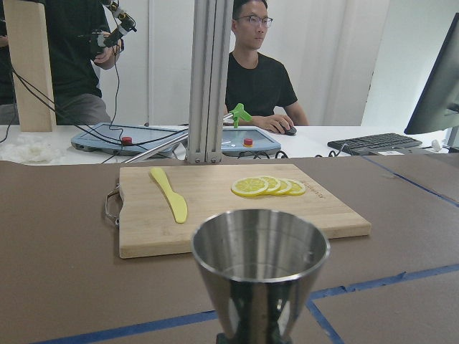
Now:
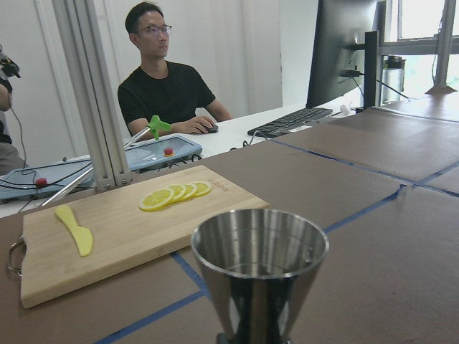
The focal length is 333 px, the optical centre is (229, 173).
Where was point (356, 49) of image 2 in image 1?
out of view
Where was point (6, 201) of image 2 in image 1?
[91, 150]
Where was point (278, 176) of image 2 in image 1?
[373, 197]
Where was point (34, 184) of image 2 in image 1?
[119, 140]
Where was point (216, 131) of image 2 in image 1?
[293, 134]
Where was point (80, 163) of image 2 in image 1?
[162, 131]
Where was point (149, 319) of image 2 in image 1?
hidden
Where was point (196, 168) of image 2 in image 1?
[287, 165]
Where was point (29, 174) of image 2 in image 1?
[116, 130]
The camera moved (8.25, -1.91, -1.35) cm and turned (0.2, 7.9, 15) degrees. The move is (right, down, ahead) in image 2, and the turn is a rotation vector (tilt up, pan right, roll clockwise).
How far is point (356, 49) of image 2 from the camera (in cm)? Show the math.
Match in image 1: out of view, so can't triangulate
Depth ≈ 113.1 cm
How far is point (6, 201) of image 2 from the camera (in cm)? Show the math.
Match in image 1: (91, 150)
Lens distortion: small
With the camera's turn undone = (91, 150) rotated by (-0.2, -7.9, -15) degrees = (33, 195)
Parallax in x = 33 − 6 = 27 px
Pixels from centre = 33 − 229 = -196 px
Depth = (focal length × move right − pixels from centre × move ahead) / parallax = (333 × 8.25 − (-196) × (-1.35)) / 27 = (2747.25 − 264.6) / 27 = 2482.65 / 27 = 92.0 cm
